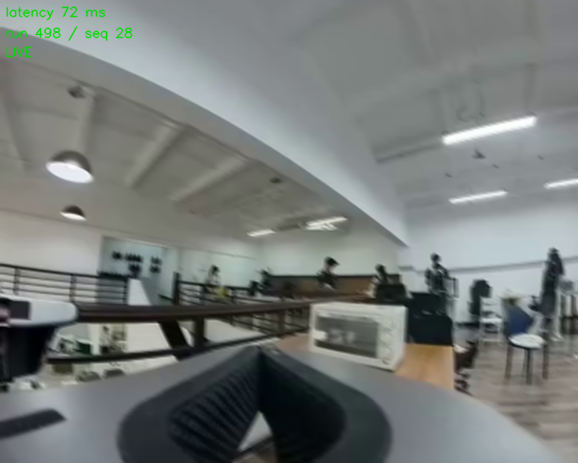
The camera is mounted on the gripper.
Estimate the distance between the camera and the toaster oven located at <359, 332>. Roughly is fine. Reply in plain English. About 0.9 m.
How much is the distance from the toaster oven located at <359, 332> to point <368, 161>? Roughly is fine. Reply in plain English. approx 3.2 m
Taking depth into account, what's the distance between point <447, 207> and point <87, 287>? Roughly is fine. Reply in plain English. About 9.3 m, straight-line.
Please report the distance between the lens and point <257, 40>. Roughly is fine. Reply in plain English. Its depth is about 1.7 m.
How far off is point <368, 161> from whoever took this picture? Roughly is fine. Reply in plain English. That's 3.5 m.
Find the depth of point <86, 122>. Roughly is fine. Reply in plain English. Close to 2.4 m.
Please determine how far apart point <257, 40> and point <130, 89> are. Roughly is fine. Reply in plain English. I'd say 1.4 m.
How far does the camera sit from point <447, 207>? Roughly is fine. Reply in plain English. 4.9 m from the camera.
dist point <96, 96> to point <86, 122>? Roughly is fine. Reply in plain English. ~0.5 m
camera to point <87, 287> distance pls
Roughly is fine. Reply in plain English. It's 4.4 m away.
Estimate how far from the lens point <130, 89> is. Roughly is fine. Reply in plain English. About 0.9 m.
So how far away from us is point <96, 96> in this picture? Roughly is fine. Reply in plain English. Roughly 2.2 m.
